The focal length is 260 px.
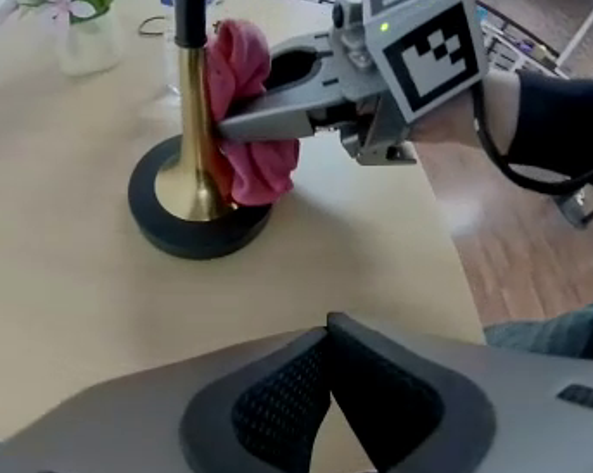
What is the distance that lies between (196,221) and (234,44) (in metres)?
0.136

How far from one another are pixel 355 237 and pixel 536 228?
2.116 m

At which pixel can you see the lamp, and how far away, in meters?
(187, 97), 0.144 meters

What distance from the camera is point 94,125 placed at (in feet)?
0.825

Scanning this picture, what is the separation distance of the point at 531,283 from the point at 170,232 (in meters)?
1.872

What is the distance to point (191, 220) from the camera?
8.09 inches

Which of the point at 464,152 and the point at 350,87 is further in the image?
the point at 464,152

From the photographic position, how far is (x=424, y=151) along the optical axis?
5.356 ft

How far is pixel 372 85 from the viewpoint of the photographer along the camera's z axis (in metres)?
0.144

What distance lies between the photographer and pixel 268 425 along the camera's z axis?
7.6 cm

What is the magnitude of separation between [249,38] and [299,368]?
0.609 feet

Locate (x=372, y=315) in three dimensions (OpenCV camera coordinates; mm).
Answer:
(64, 69, 218)

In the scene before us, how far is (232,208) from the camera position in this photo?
0.217m

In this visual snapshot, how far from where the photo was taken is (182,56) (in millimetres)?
120

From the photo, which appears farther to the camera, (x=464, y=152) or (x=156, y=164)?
(x=464, y=152)

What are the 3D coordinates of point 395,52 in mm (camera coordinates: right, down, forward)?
(52, -97, 110)

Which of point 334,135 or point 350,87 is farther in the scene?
point 334,135

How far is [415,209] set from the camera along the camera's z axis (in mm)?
284
